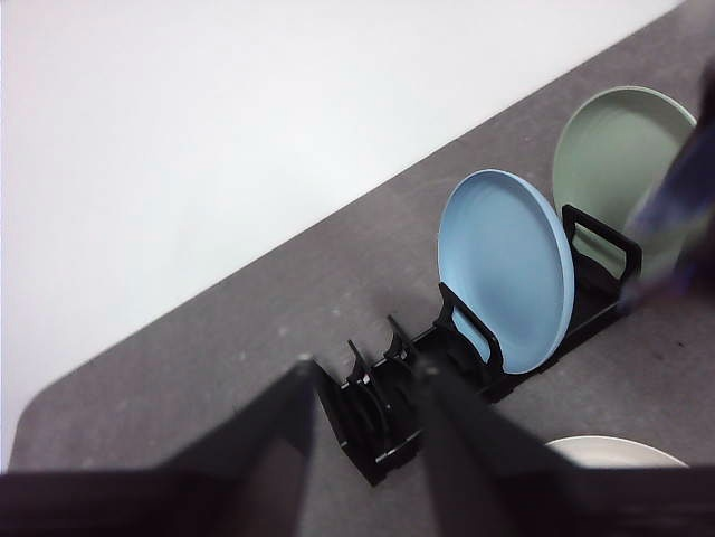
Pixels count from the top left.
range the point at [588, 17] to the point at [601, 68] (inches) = 3.7
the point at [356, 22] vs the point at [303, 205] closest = point at [356, 22]
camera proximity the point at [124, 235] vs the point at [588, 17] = point at [124, 235]
